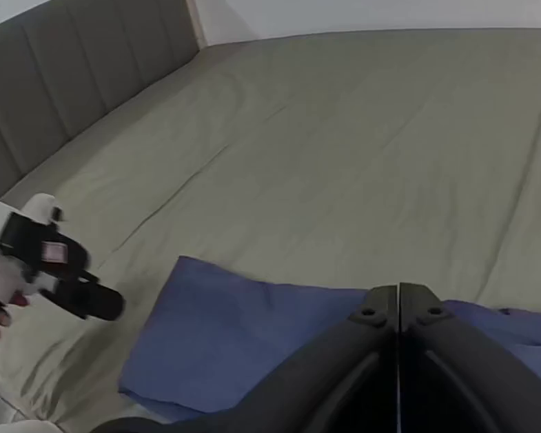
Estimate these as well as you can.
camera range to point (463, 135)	52.8 centimeters
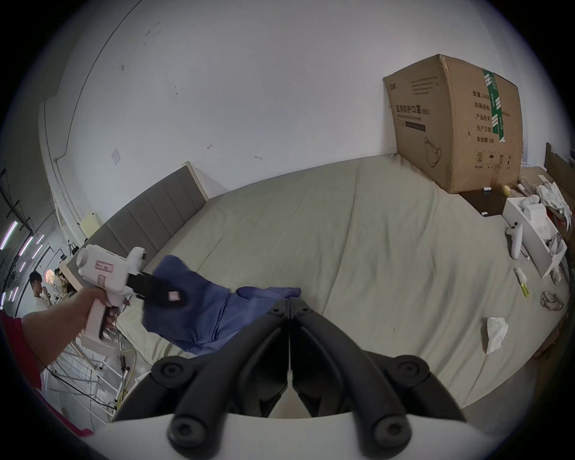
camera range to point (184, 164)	116.8 centimeters
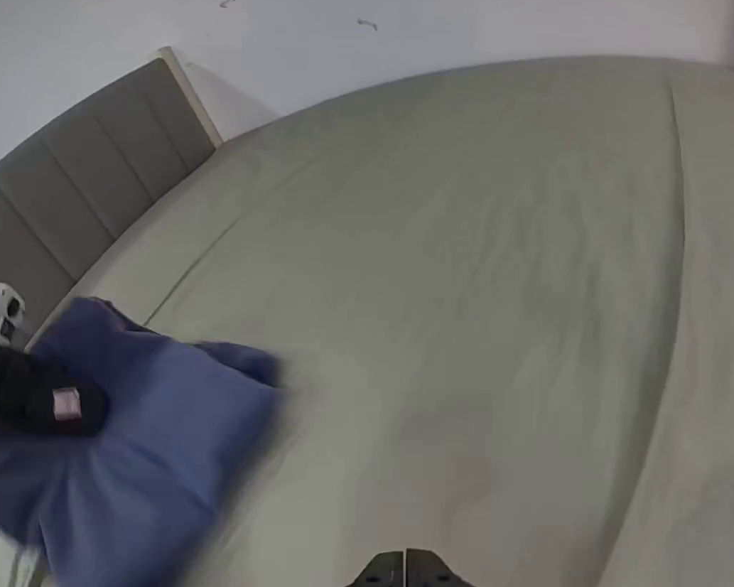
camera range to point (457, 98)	62.8 centimeters
